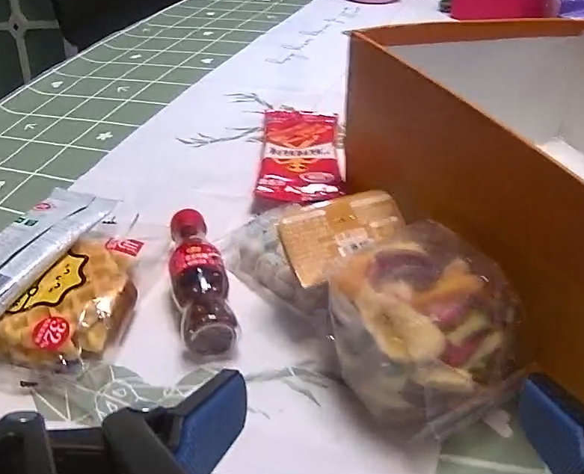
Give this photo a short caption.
Assorted snacks beside an open box

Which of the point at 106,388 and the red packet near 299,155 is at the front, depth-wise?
point at 106,388

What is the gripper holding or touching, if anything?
It doesn't appear to be holding anything.

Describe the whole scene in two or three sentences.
Several packaged snacks and a small bottle of dark contents with a red cap lie on a table covered with a green and white patterned cloth. An open orange box with a pale interior stands on the right, beside a clear bag of colorful dried pieces and a red packet. On the left, a silvery white packet rests on a wrapped waffle, and two dark blue gripper fingers show at the bottom.

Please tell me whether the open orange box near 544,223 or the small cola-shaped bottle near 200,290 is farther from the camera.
small cola-shaped bottle

